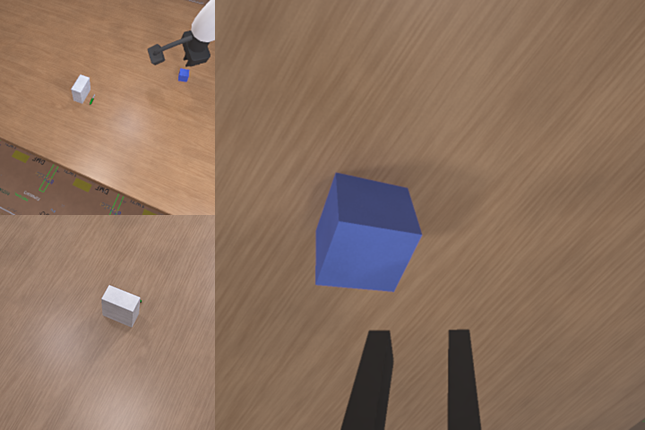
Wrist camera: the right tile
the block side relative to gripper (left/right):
Left.
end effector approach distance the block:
3.2 centimetres.
